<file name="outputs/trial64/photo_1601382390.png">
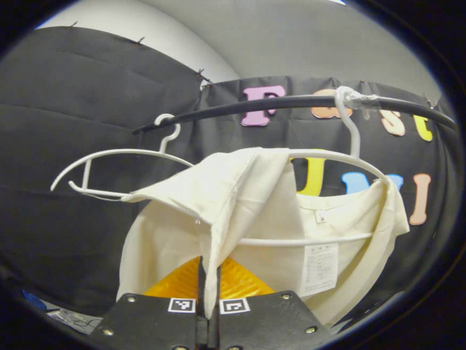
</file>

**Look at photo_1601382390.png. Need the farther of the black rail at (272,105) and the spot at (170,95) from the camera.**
the spot at (170,95)

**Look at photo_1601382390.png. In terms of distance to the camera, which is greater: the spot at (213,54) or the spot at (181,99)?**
the spot at (213,54)

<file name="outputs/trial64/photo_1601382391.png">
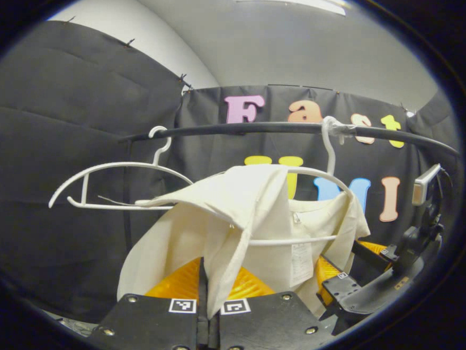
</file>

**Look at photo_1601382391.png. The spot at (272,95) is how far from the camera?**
40.1 in

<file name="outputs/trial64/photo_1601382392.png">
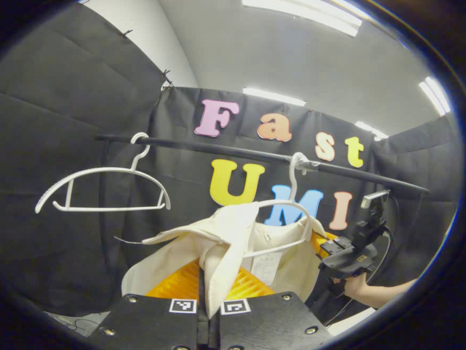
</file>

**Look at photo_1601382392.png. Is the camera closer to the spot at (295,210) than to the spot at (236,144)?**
yep

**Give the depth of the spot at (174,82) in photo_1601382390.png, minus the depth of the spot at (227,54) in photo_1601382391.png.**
-41.2 in

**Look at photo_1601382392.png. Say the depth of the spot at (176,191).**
36.3 in

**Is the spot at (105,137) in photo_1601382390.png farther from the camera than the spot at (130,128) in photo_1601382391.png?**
nope

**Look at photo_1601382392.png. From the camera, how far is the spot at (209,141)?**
40.7 in

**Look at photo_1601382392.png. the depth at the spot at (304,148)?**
38.3 in

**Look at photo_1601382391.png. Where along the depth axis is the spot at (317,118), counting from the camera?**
35.1 in

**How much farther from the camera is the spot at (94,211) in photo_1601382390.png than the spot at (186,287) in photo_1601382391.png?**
18.0 in

